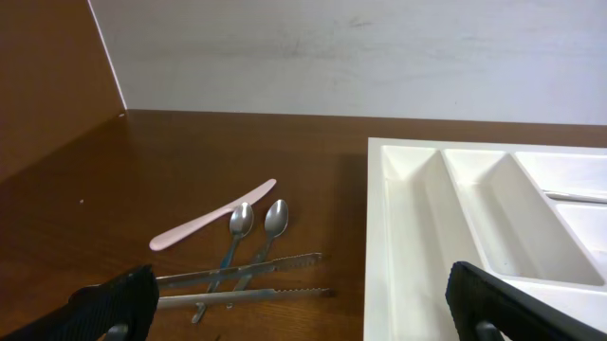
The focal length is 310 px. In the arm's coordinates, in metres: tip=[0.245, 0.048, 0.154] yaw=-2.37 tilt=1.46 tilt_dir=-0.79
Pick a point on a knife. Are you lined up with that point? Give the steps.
Knife: at (165, 240)
Spot straight below the gripper: below the image
Error right in the image ≈ -0.162 m
Error up in the image ≈ 0.187 m
Image right, in the arm's axes = (cos(yaw), sin(yaw)) = (cos(-2.37), sin(-2.37)) = (-0.717, -0.697)
Image up, in the arm's axes = (-sin(yaw), cos(yaw)) = (0.697, -0.717)
Move = error right · image right + error up · image up = -0.162 · (-0.717, -0.697) + 0.187 · (0.697, -0.717) = (0.246, -0.021) m
Target = tip + move = (0.245, 0.048) + (0.246, -0.021) = (0.491, 0.027) m
Distance to move = √(0.246² + (-0.021)²) = 0.247 m
Lined up (within 0.02 m)? 0.247 ≥ 0.02, so no
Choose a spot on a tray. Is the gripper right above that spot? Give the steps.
Tray: at (460, 207)
Spot straight below the gripper: below the image
Error right in the image ≈ 0.150 m
Error up in the image ≈ 0.176 m
Image right, in the arm's axes = (cos(yaw), sin(yaw)) = (cos(-2.37), sin(-2.37)) = (-0.717, -0.697)
Image up, in the arm's axes = (-sin(yaw), cos(yaw)) = (0.697, -0.717)
Move = error right · image right + error up · image up = 0.150 · (-0.717, -0.697) + 0.176 · (0.697, -0.717) = (0.015, -0.231) m
Target = tip + move = (0.245, 0.048) + (0.015, -0.231) = (0.260, -0.183) m
Distance to move = √(0.015² + (-0.231)²) = 0.231 m
Lined up (within 0.02 m)? 0.231 ≥ 0.02, so no
